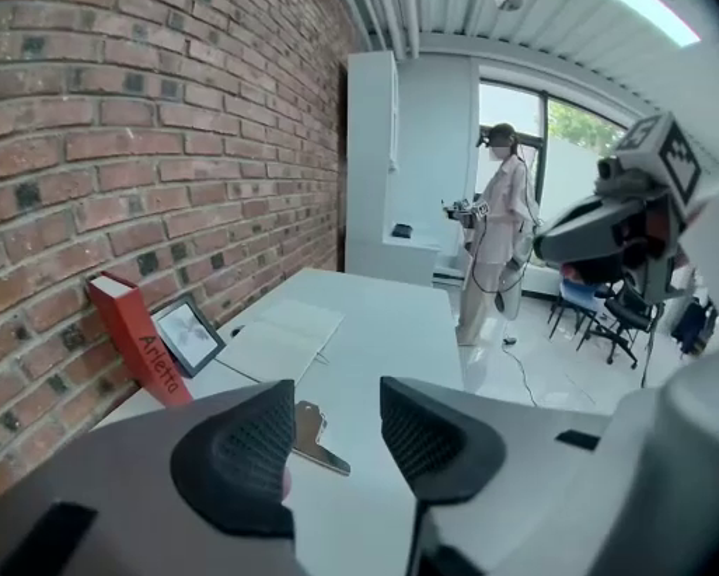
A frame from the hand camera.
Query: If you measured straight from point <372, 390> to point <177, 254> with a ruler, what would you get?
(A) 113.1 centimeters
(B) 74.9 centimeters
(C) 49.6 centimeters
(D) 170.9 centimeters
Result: (C)
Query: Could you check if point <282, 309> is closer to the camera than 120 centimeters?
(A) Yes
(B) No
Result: (A)
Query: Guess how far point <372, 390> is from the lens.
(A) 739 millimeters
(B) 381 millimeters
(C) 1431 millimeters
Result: (B)
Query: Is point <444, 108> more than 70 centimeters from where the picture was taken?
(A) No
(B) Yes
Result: (B)
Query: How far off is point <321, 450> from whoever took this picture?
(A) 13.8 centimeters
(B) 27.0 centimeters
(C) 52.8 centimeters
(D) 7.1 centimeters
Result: (B)
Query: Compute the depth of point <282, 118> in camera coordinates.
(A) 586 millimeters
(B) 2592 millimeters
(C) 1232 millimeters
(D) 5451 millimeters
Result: (A)
